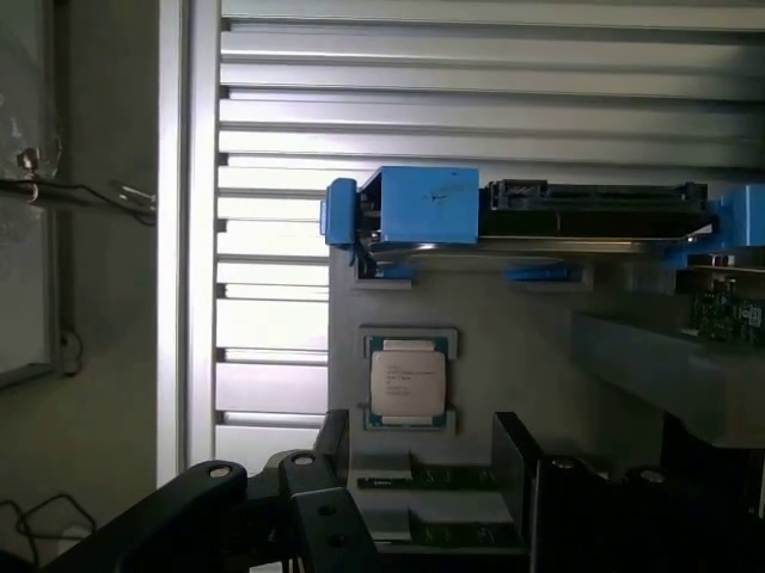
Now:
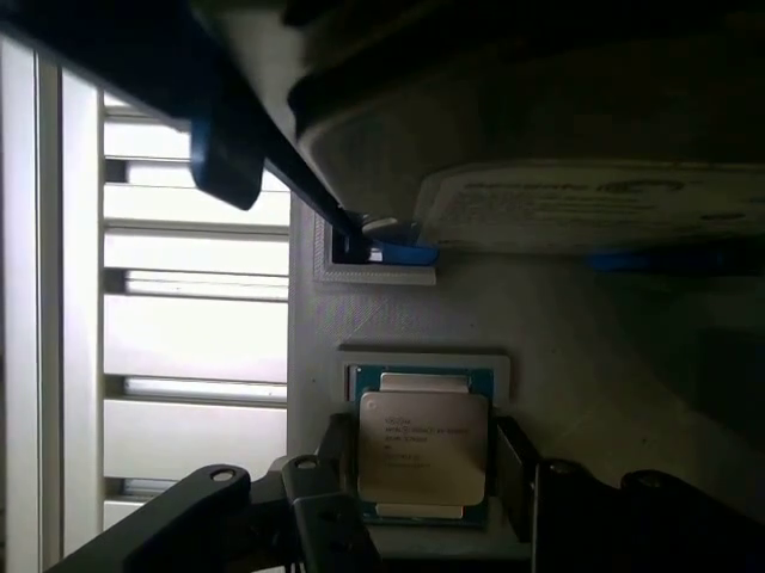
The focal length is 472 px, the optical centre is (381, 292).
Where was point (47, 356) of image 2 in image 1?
[180, 337]
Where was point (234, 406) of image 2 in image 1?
[295, 365]
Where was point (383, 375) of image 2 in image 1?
[384, 341]
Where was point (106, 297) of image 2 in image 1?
[218, 301]
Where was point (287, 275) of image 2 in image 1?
[327, 285]
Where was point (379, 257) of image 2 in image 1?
[381, 274]
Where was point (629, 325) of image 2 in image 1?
[527, 310]
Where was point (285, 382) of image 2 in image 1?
[325, 348]
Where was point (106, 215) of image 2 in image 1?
[218, 251]
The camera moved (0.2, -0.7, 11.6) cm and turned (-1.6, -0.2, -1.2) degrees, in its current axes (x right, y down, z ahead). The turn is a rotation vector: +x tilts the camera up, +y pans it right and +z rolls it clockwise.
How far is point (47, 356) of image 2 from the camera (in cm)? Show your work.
In image 1: (180, 337)
Lens distortion: small
Corrected for the turn = (180, 337) rotated by (1.6, 0.2, 1.2) degrees = (182, 319)
Disparity in x = 182 - 47 = 135 px
Pixels from centre = 182 - 381 = -199 px
Depth = (focal length · move right - pixels from centre · move ahead) / disparity = (472 · 0.2 - (-199) · 11.6) / 135 = (94.4 - (-2308.4)) / 135 = 2402.8 / 135 = 17.8 cm
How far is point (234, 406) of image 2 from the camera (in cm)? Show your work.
In image 1: (295, 365)
Lens distortion: small
Corrected for the turn = (295, 365) rotated by (1.6, 0.2, 1.2) degrees = (296, 350)
Disparity in x = 296 - 234 = 62 px
Pixels from centre = 296 - 381 = -85 px
Depth = (focal length · move right - pixels from centre · move ahead) / disparity = (472 · 0.2 - (-85) · 11.6) / 62 = (94.4 - (-986)) / 62 = 1080.4 / 62 = 17.4 cm
